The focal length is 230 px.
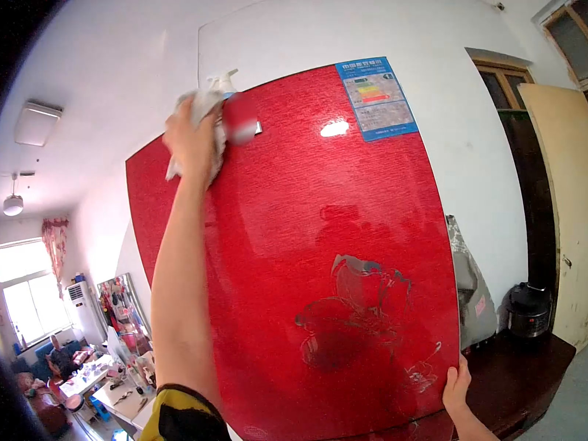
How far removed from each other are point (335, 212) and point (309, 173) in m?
0.07

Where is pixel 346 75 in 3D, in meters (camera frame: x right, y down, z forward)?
(0.081, -0.253, 0.325)

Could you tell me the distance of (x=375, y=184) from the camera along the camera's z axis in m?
0.33

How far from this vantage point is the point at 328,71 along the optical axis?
33.4 cm

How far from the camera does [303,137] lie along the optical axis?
345 mm

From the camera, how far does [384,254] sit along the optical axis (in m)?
0.33

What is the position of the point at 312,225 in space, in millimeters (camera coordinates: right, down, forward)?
(29, 7, 347)

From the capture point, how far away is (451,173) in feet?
4.83

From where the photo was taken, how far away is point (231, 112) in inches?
14.62

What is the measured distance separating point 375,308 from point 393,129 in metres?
0.29

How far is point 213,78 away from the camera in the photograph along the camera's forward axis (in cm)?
50.5

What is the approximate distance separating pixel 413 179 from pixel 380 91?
16.1 centimetres

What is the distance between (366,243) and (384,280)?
68 mm

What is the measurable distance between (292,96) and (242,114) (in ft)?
0.31

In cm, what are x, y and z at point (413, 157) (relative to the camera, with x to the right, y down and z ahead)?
(18.7, -10.4, 31.5)

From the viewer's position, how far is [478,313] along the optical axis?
30.0 centimetres

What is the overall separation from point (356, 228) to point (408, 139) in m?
0.17

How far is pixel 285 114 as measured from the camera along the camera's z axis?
0.35 meters
